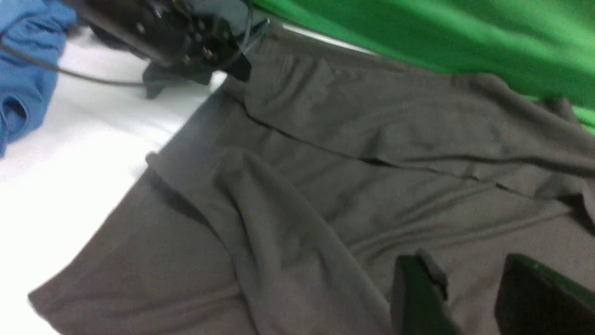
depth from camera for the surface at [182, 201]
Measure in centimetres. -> Roughly 48.2 cm.
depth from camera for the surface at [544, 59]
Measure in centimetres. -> Roughly 47.7 cm.
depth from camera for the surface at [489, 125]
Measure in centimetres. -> Roughly 51.6 cm.
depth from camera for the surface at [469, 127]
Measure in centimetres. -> Roughly 51.6 cm.
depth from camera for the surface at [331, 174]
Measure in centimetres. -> Roughly 48.7 cm.
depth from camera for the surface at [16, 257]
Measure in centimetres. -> Roughly 47.0 cm.
